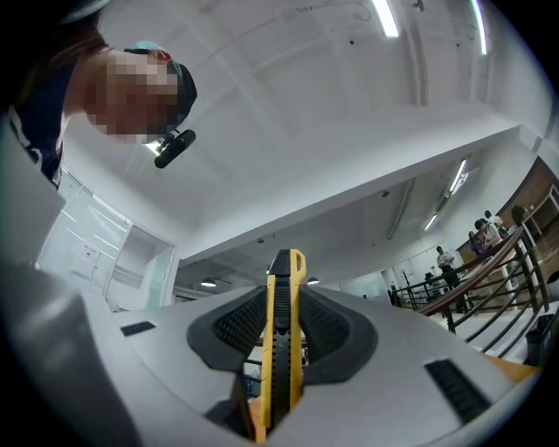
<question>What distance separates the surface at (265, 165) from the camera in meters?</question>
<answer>2.43</answer>
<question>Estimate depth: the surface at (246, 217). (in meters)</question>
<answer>1.82</answer>
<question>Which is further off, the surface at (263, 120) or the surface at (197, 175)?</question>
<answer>surface at (197, 175)</answer>
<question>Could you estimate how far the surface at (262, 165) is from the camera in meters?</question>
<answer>2.48</answer>
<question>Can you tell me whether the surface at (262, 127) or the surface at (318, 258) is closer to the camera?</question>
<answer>surface at (262, 127)</answer>
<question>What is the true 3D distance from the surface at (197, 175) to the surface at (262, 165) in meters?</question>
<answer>1.53</answer>
